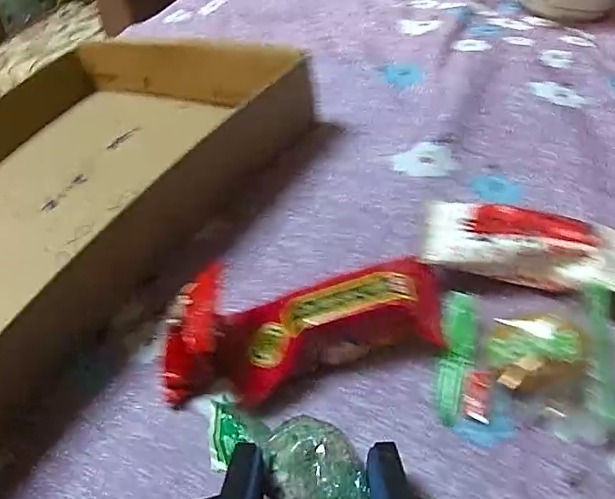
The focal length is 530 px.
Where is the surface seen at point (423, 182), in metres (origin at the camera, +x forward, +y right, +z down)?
(0.197, 0.044, -0.026)

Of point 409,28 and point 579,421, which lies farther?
point 409,28

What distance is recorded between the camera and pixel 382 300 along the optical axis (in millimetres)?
137

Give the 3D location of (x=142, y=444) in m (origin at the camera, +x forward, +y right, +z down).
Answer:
(0.139, -0.048, 0.055)

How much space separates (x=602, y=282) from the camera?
0.135m

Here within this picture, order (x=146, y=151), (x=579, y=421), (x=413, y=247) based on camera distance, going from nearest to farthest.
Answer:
(x=579, y=421) → (x=413, y=247) → (x=146, y=151)

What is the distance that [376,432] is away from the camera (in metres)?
0.130

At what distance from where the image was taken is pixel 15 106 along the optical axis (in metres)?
0.295

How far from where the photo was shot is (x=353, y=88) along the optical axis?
0.261m

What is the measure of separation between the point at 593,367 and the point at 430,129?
0.135 metres

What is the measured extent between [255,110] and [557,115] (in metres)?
0.133

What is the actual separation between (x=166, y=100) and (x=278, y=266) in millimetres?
163

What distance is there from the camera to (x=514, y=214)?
15.6cm

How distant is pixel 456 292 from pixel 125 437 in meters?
0.109

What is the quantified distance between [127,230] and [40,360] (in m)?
0.050

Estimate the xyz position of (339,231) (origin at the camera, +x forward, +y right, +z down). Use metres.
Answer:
(0.187, 0.011, -0.007)

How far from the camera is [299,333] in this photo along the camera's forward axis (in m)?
0.137

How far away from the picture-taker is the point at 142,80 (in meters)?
0.301

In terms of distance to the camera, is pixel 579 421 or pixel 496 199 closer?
pixel 579 421

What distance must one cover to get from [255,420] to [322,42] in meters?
0.248

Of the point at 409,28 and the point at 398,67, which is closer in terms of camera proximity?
the point at 398,67

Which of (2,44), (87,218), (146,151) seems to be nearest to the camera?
(87,218)

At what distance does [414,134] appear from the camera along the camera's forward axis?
0.725ft
